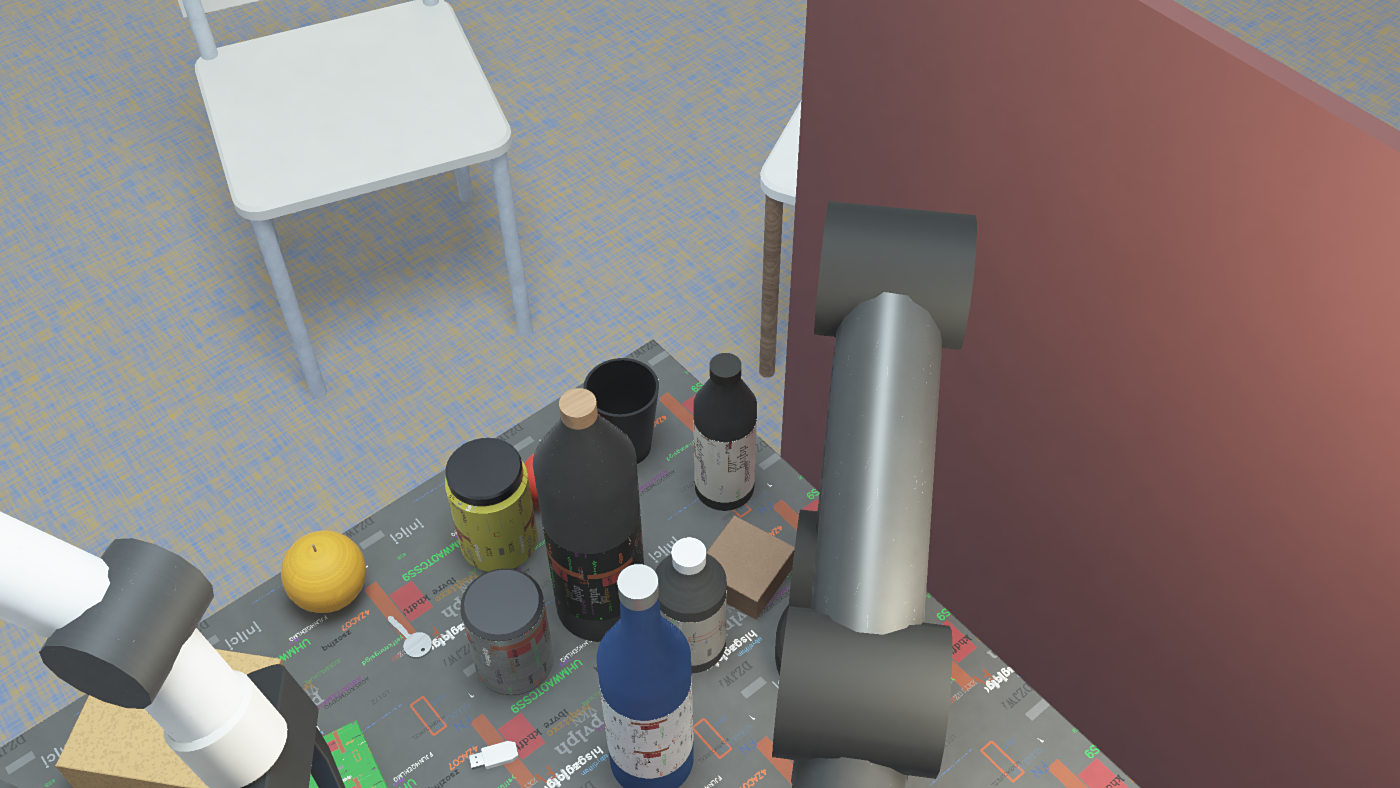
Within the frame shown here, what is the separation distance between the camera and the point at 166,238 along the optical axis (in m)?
2.781

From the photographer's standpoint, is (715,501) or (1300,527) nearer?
(1300,527)

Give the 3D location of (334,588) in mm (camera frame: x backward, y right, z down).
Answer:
(-1352, -343, 182)

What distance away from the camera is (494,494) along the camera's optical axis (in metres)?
1.328

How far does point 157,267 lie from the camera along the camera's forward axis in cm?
273.2

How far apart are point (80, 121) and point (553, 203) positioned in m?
1.032

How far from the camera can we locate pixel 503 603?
4.188 ft

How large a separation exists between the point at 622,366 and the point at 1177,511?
22.27 inches

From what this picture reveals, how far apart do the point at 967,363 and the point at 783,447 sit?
0.508 metres

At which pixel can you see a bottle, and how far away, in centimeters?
[695,600], 126.5 centimeters

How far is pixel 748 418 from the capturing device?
1368 mm

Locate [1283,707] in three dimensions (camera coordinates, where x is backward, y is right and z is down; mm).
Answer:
(-1427, 577, 310)

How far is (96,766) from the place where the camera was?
124.0 cm

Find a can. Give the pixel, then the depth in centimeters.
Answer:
(507,631), 125.9 centimeters

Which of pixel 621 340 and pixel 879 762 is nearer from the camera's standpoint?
pixel 879 762

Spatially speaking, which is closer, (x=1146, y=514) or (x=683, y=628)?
(x=683, y=628)

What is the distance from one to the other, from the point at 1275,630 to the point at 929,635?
1.955 ft

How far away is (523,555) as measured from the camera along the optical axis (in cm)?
141.7

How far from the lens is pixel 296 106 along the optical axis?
2316mm
